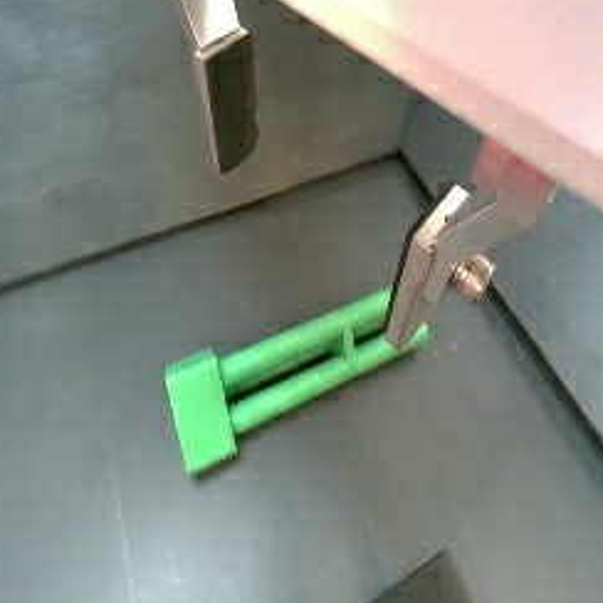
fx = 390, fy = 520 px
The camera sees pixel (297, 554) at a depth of 19 cm.
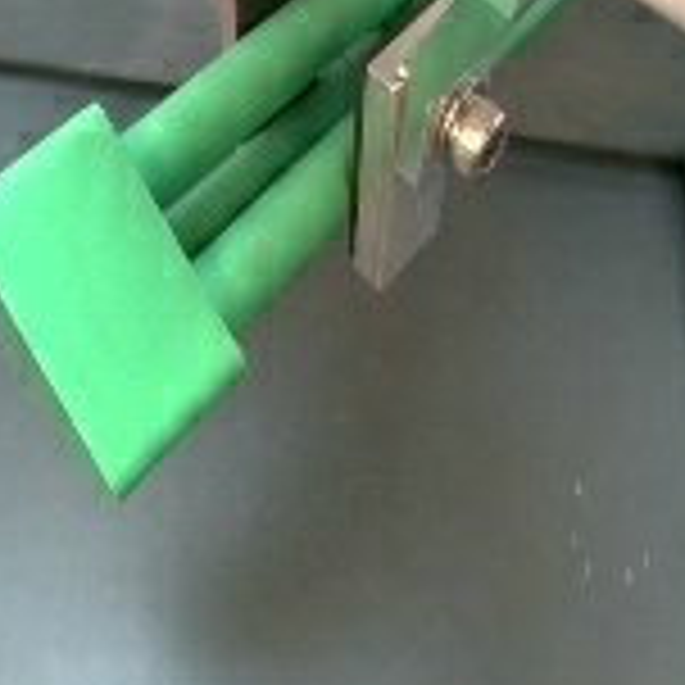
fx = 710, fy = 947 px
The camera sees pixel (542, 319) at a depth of 26 cm.
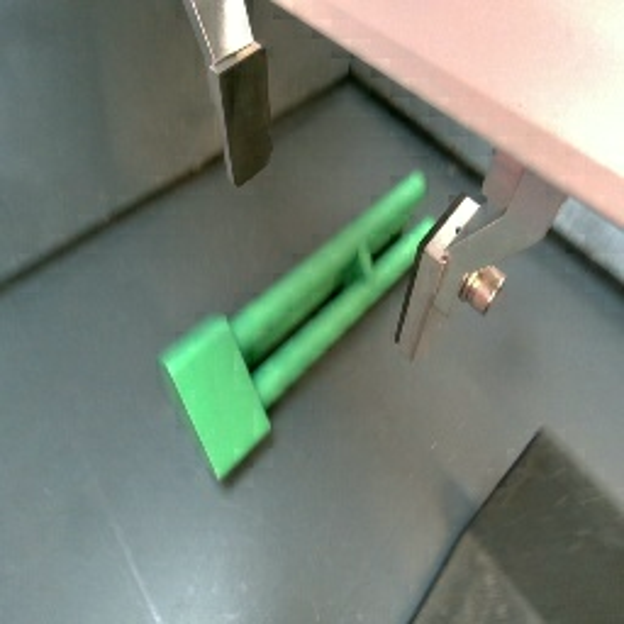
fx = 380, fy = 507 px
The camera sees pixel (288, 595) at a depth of 14 cm.
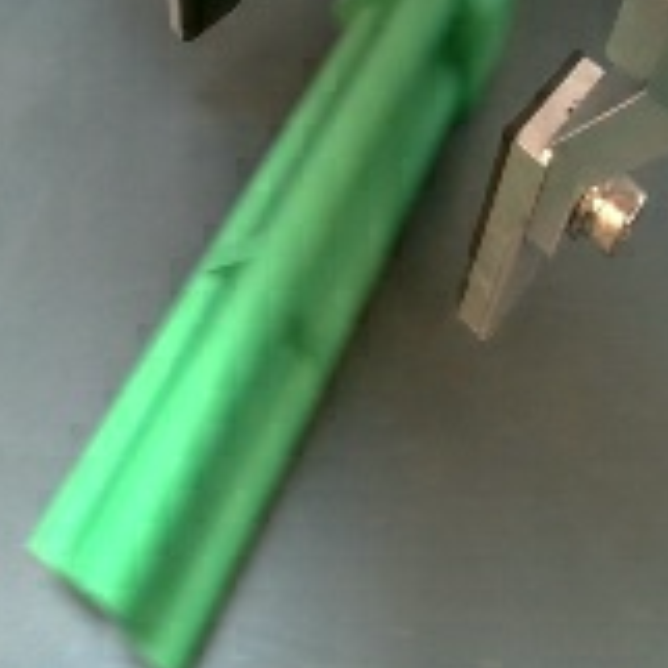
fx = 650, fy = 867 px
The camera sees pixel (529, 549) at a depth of 13 cm.
